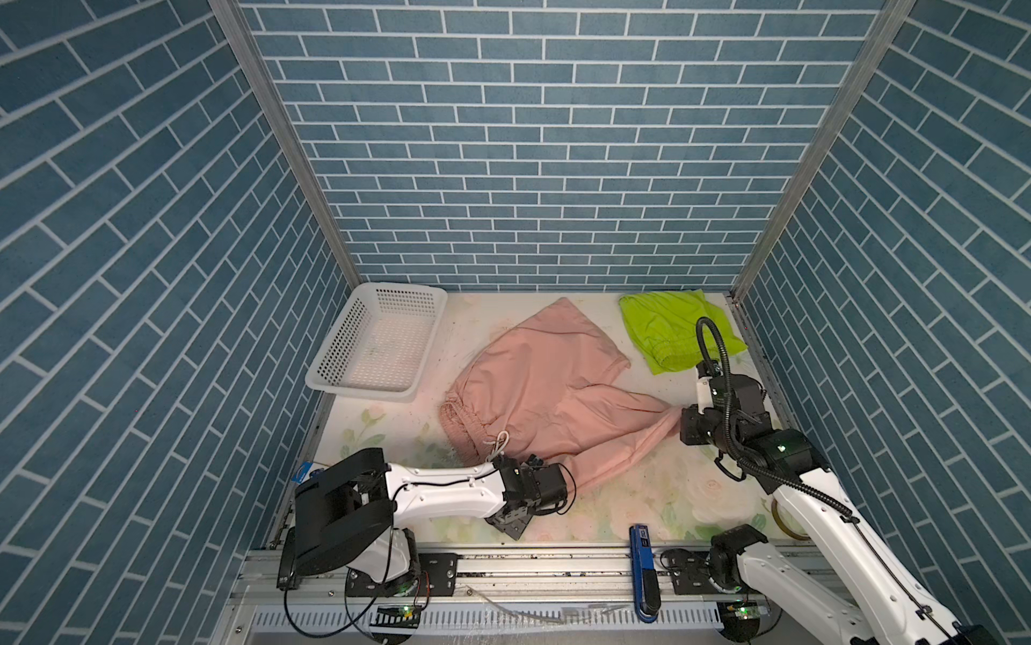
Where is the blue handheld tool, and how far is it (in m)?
(640, 537), 0.766 m
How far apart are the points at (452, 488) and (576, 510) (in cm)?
42.0
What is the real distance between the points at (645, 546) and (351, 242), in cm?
106.7
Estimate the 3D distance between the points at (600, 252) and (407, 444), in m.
0.74
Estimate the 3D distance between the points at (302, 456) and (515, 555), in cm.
57.4
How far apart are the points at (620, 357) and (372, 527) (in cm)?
77.4
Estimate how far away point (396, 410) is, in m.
0.99
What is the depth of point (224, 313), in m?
0.72
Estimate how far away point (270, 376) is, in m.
0.85
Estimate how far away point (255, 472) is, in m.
0.80
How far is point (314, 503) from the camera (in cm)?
44.9
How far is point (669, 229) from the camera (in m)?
1.11
